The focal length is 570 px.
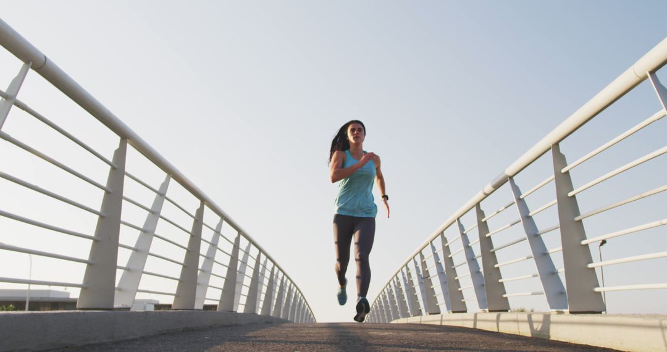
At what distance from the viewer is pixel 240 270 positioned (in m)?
8.45

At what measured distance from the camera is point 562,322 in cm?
348

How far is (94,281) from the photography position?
373 centimetres

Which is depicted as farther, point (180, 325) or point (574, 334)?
point (180, 325)

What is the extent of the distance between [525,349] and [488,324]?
2.12m

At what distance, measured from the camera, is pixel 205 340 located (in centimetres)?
394

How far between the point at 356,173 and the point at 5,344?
9.96 ft

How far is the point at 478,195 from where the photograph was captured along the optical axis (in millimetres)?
5715

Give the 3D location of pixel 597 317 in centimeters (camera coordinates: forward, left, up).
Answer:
(304, -142, -76)

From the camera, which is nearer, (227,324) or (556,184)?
(556,184)

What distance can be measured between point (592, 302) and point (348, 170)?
6.94ft

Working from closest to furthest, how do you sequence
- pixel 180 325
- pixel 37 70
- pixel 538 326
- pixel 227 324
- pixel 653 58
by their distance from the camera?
1. pixel 653 58
2. pixel 37 70
3. pixel 538 326
4. pixel 180 325
5. pixel 227 324

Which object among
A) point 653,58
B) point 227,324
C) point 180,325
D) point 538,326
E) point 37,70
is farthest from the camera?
point 227,324

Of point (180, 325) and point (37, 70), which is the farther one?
point (180, 325)

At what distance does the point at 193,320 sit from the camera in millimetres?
5293

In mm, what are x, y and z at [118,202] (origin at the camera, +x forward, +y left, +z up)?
(3980, 1511, -189)

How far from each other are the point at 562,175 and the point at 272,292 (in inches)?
337

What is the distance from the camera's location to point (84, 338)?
3.14m

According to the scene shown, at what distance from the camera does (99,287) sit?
372cm

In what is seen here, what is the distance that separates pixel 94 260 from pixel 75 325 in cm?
74

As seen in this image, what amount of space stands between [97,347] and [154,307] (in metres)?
28.8

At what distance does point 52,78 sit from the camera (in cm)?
327

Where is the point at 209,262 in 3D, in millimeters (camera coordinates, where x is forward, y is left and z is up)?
(6766, 1482, -1031)
